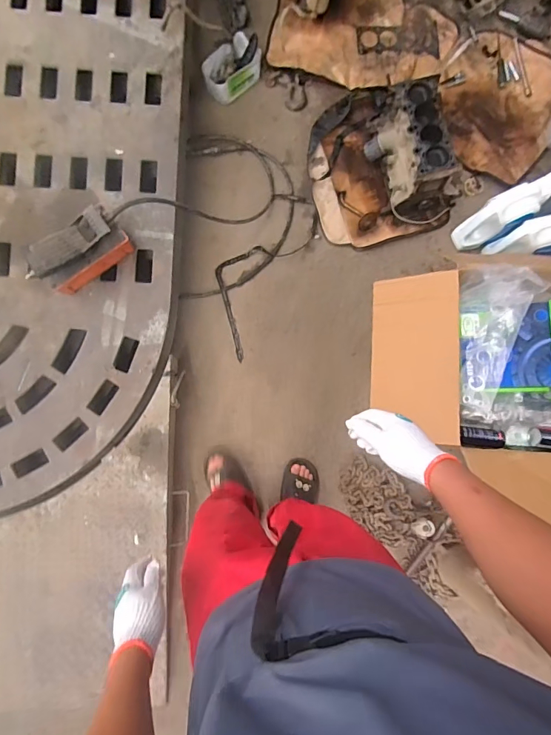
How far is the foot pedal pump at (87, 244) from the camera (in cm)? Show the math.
Endpoints: (28, 278), (111, 222)
True size: about 28.3 cm
Size in the image = sqrt((111 - 28)^2 + (278 - 222)^2) = 100 px
Focal length: about 410 px
Depth = focal length * true size / size in the image = 410 * 28.3 / 100 = 116.0 cm
